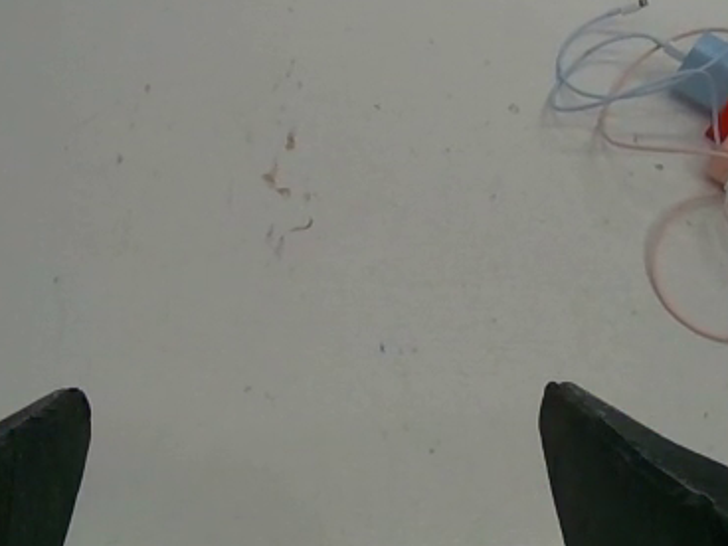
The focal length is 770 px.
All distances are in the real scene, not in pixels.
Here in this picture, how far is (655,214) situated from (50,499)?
461 mm

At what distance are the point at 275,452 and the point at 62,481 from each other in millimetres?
262

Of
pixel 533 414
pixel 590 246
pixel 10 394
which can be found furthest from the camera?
pixel 590 246

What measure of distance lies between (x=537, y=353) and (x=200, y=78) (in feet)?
0.929

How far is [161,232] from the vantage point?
0.448m

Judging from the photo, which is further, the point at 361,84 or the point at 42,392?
the point at 361,84

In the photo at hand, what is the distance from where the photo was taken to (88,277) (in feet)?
1.398

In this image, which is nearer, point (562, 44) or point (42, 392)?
point (42, 392)

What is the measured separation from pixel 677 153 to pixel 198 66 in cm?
33.9

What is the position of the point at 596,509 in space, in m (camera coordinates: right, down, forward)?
(0.035, 0.036, 0.117)

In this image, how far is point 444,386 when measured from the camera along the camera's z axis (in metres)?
0.423

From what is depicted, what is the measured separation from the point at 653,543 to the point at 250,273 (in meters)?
0.363

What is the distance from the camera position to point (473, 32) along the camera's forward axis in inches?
22.79

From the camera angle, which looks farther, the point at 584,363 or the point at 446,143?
the point at 446,143

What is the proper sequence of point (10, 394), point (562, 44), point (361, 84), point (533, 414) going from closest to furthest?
1. point (10, 394)
2. point (533, 414)
3. point (361, 84)
4. point (562, 44)

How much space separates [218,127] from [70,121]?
0.302 feet

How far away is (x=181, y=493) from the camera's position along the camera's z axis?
373 mm

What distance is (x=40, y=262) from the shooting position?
0.427 metres

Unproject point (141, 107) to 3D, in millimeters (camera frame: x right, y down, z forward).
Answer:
(-144, -107, 495)

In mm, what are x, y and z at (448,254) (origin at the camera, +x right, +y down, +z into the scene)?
(51, -11, 470)

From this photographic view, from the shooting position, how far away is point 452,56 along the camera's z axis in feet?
1.844

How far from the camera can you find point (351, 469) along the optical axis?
0.392 m

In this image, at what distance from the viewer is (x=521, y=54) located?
57.4 centimetres
